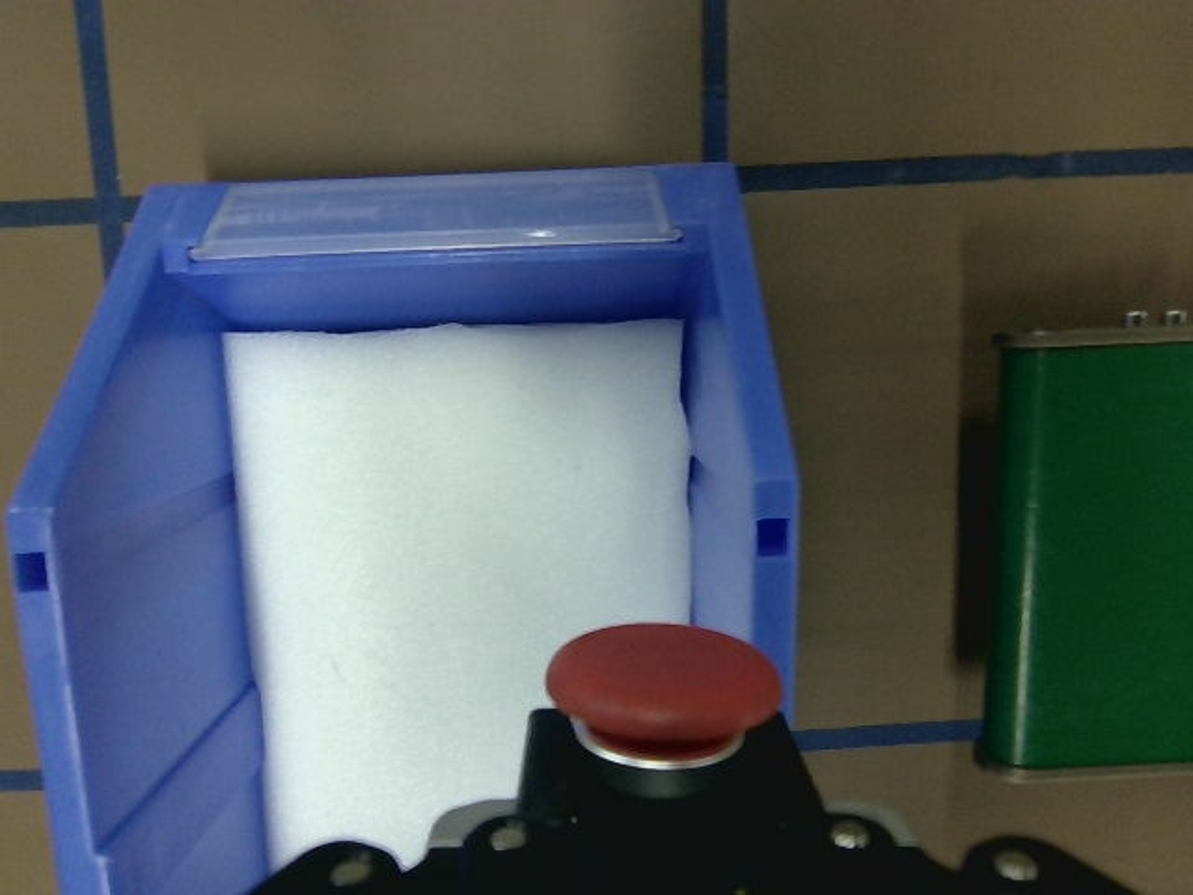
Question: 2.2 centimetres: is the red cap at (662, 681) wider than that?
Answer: Yep

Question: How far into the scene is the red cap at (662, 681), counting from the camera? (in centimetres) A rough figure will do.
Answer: 15 centimetres

